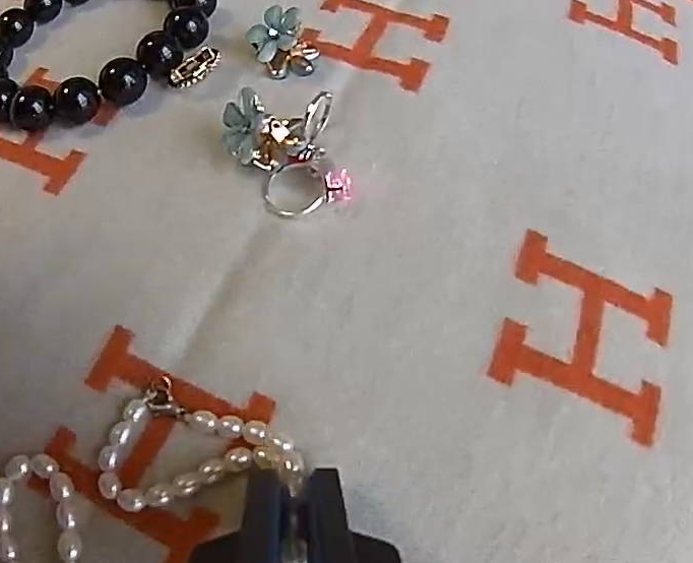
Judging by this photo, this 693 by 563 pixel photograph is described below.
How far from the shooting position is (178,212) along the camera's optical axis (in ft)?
0.536

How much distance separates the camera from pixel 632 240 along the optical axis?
163mm

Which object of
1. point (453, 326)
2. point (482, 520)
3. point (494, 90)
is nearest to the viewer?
point (482, 520)

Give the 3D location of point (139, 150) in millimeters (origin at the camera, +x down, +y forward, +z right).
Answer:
(-39, 175, -60)

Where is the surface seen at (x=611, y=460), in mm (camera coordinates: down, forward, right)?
(41, 133, 63)

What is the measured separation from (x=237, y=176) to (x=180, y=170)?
17mm

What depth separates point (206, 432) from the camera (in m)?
0.134

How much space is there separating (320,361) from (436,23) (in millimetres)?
131

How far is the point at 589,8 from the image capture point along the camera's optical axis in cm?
21.7

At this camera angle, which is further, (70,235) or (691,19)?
(691,19)

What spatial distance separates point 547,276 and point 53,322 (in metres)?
0.128

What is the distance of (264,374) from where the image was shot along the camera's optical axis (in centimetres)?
14.1

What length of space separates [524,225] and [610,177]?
36 millimetres

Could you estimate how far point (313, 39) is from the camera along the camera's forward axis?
0.655 ft

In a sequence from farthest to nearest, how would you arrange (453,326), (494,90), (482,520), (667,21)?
(667,21) → (494,90) → (453,326) → (482,520)

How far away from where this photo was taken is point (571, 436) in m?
0.136

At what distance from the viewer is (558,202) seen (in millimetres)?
168

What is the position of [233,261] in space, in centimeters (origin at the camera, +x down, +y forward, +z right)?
(-0.5, 15.6, -2.9)

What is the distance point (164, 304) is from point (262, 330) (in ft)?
0.086

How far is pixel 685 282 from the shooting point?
0.157m

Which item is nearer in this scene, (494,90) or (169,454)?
(169,454)

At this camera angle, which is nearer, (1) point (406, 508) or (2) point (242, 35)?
(1) point (406, 508)

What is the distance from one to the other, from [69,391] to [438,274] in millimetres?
95
